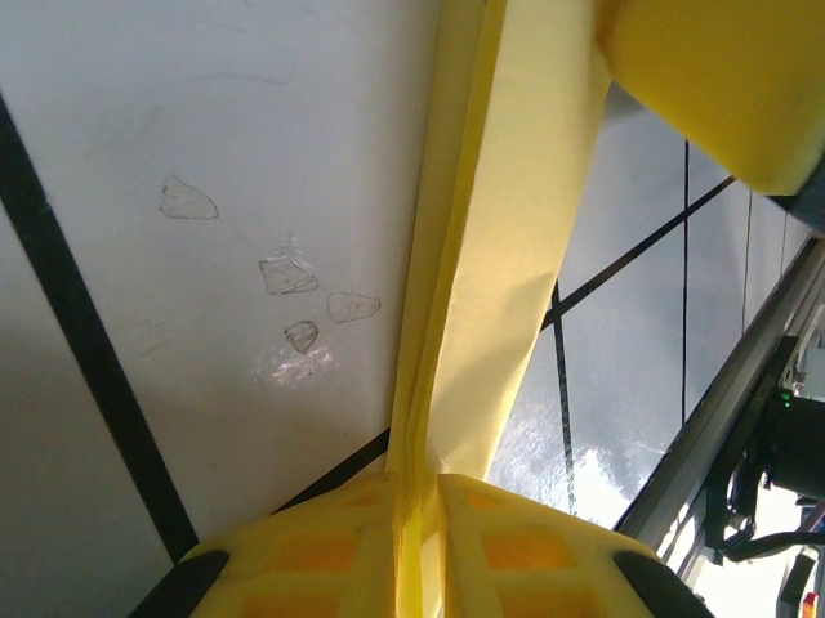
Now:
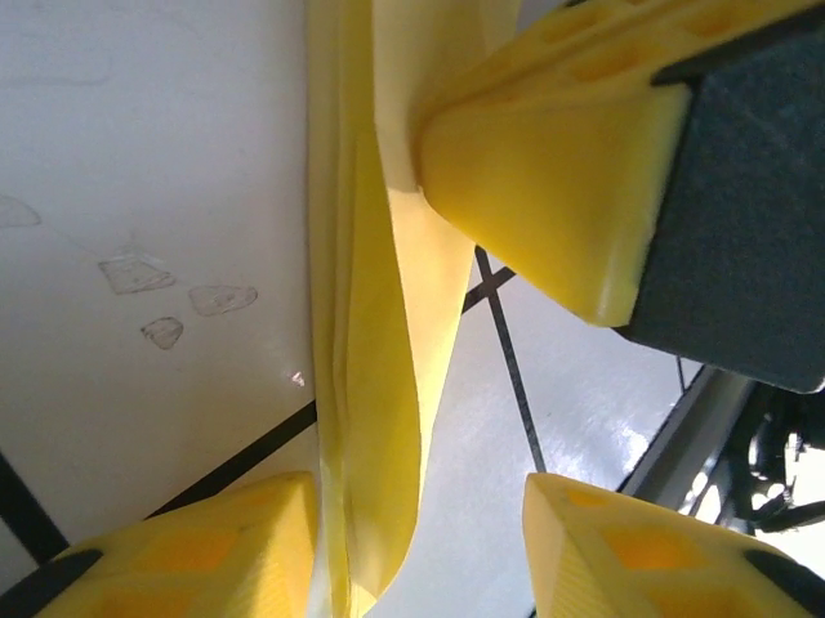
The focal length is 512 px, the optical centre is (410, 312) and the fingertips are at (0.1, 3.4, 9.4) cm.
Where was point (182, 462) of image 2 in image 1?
[300, 466]
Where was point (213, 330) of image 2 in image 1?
[341, 337]
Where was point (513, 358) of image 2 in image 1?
[565, 383]
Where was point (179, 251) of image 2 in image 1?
[325, 256]
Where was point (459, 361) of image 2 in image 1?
[525, 382]
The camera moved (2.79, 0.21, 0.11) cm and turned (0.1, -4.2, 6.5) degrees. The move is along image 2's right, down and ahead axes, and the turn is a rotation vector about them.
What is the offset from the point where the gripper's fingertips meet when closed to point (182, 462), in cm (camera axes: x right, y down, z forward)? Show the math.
Match in image 1: (300, 466)
Lens distortion: small
Without the rotation = (300, 466) rotated by (-0.1, 4.2, -6.5) degrees = (356, 474)
Disparity in x = 356 - 182 = 174 px
Pixels from centre = 356 - 410 = -54 px
Depth = (focal length * move right - pixels from centre * move ahead) / disparity = (512 * 2.79 - (-54) * 0.11) / 174 = (1428.48 - (-5.94)) / 174 = 1434.42 / 174 = 8.2 cm
Right of the camera = (x - centre x) * depth / focal length = (182 - 410) * 8.2 / 512 = -3.7 cm
Down from the camera = (y - centre y) * depth / focal length = (462 - 312) * 8.2 / 512 = 2.4 cm
From the fingertips = (right, down, depth) - fingertips = (-3.7, 2.4, 8.2) - (0.1, 3.4, 9.4) = (-3.8, -1.0, -1.2) cm
Between the fingers? maybe
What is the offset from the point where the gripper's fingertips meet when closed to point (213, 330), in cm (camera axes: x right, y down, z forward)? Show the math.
Match in image 1: (341, 337)
Lens distortion: small
Without the rotation = (341, 337) rotated by (-0.1, 4.2, -6.5) degrees = (382, 343)
Disparity in x = 382 - 213 = 169 px
Pixels from centre = 382 - 410 = -28 px
Depth = (focal length * move right - pixels from centre * move ahead) / disparity = (512 * 2.79 - (-28) * 0.11) / 169 = (1428.48 - (-3.08)) / 169 = 1431.56 / 169 = 8.5 cm
Right of the camera = (x - centre x) * depth / focal length = (213 - 410) * 8.5 / 512 = -3.3 cm
Down from the camera = (y - centre y) * depth / focal length = (330 - 312) * 8.5 / 512 = 0.3 cm
From the fingertips = (right, down, depth) - fingertips = (-3.3, 0.3, 8.5) - (0.1, 3.4, 9.4) = (-3.4, -3.1, -0.9) cm
Between the fingers? no
